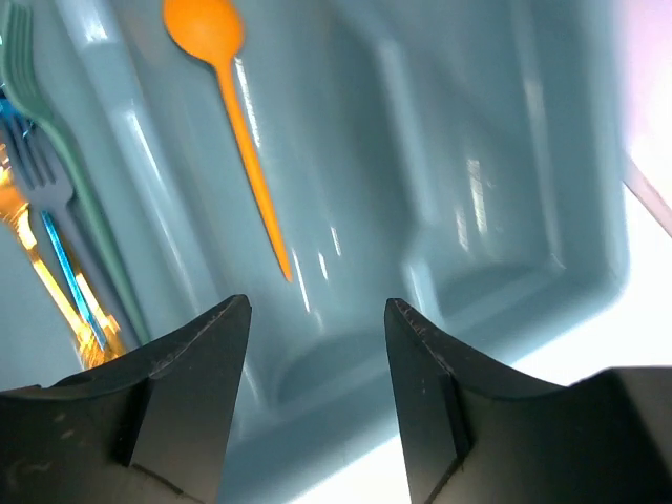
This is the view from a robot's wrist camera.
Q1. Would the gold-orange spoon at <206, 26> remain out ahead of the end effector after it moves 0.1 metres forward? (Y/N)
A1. Y

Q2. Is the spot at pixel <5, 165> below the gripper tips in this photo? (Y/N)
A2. N

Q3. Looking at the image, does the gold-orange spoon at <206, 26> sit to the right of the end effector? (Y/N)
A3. N

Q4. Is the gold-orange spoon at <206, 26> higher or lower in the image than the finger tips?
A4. higher

